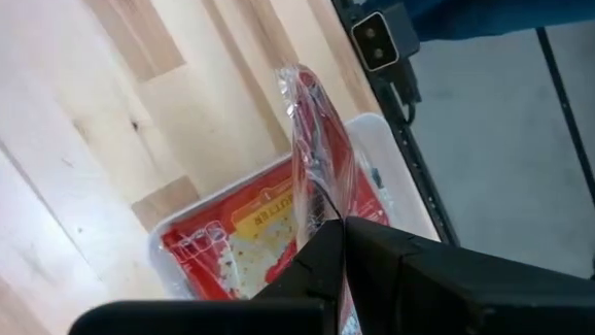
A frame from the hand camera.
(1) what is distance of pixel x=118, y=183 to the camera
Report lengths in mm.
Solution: 249
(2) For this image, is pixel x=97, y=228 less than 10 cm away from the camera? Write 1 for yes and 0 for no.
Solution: 0
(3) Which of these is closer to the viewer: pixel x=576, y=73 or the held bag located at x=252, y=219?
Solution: held bag located at x=252, y=219
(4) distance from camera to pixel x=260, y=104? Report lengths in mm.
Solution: 287
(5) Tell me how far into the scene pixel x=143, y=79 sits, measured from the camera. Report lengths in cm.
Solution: 25.6
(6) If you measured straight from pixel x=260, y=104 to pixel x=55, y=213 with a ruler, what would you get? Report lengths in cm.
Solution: 17.0
